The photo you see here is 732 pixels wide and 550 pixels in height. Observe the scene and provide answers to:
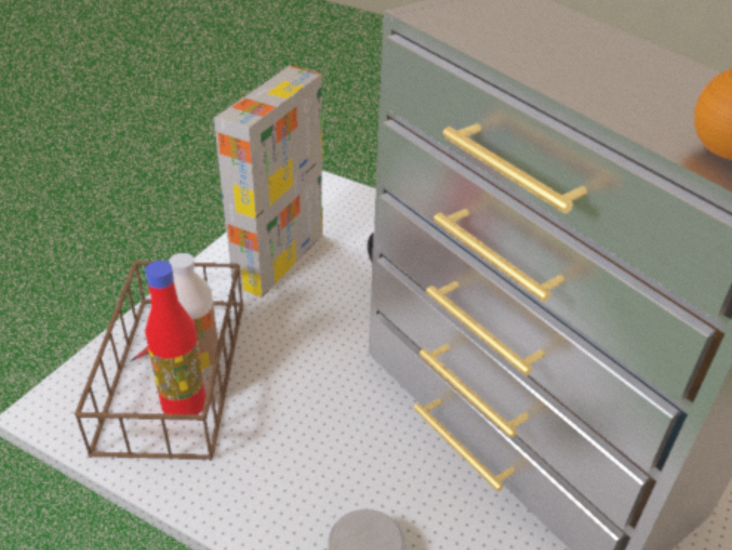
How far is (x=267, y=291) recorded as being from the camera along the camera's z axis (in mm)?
1205

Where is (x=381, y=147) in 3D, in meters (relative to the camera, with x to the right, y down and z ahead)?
(0.018, -0.144, 0.868)

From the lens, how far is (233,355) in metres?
1.09

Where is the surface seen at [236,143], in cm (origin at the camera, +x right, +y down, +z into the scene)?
(-17.4, -17.7, 103.4)

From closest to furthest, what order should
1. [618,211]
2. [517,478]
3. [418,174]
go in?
[618,211] → [418,174] → [517,478]

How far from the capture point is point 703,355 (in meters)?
0.61

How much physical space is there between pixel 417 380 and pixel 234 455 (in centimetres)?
25.1

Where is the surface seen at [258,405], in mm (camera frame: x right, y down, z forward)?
(-144, 175, 1026)

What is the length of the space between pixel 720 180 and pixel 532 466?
416 millimetres

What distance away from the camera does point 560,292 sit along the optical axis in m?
0.71

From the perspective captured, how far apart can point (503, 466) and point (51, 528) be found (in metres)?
1.39

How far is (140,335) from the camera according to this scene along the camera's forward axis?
1.12 meters

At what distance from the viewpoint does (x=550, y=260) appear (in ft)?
2.33

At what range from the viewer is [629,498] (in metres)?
0.74

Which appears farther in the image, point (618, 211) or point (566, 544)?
point (566, 544)

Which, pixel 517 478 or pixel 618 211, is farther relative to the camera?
pixel 517 478

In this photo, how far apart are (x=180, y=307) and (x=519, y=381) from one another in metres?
0.41

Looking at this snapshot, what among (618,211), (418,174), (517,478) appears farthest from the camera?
(517,478)

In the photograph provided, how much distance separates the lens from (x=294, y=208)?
3.929 feet

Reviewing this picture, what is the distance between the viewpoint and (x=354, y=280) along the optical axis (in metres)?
1.24

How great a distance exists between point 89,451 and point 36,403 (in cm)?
12.9

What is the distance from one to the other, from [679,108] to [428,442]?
526 mm
